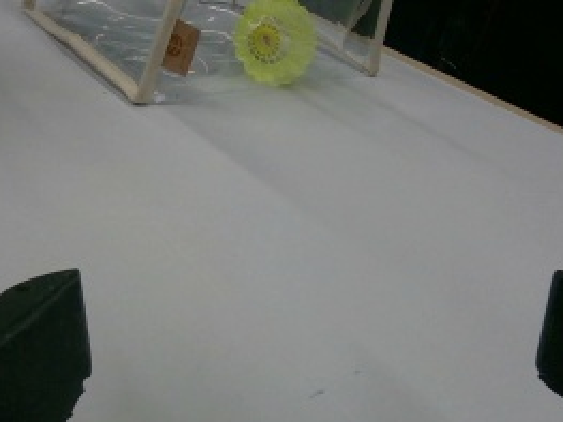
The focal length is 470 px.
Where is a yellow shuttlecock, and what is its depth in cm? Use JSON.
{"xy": [275, 26], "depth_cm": 36.5}
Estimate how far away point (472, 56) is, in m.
1.871
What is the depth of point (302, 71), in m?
0.376
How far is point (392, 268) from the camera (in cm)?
22.3
